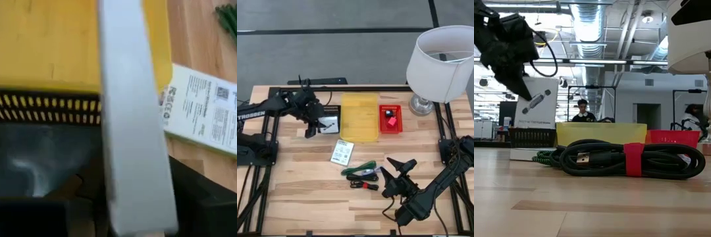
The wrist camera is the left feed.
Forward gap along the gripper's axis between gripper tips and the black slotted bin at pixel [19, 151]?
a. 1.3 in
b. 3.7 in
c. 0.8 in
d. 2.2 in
b
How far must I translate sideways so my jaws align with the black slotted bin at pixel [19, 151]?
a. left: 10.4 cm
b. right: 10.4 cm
a
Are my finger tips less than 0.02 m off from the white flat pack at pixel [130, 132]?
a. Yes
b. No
b
